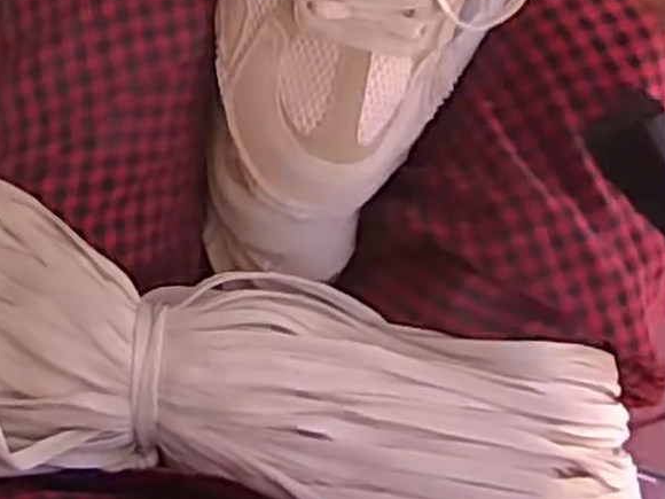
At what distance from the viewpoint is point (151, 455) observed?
0.369 meters

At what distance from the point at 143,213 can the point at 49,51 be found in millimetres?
84

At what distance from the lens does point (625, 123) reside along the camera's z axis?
335 millimetres

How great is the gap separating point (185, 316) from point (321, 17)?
0.132m

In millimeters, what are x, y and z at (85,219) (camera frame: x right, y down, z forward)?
(-109, -14, 391)

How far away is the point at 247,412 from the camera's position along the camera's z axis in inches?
14.01

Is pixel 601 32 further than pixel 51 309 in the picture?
Yes

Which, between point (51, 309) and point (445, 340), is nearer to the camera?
point (51, 309)

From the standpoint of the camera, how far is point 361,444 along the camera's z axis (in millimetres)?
358

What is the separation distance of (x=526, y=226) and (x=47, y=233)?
0.198 meters

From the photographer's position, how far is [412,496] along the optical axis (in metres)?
0.357

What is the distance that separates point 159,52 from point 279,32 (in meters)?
0.055

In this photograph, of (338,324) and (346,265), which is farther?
(346,265)

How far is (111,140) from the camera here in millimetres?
388

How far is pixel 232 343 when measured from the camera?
0.363 meters

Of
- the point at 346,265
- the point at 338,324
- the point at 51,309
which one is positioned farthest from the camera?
the point at 346,265

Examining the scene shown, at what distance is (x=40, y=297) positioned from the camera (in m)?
0.352

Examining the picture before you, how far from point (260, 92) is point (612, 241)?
0.160m

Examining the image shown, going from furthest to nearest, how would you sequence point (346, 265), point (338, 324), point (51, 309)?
point (346, 265) → point (338, 324) → point (51, 309)

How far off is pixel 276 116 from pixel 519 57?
4.35 inches

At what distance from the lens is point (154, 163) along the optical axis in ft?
1.324

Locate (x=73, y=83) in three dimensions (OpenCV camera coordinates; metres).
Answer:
(-0.113, -0.072, 0.379)

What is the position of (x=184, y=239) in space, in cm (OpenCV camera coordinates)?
(-7.2, -0.6, 43.1)
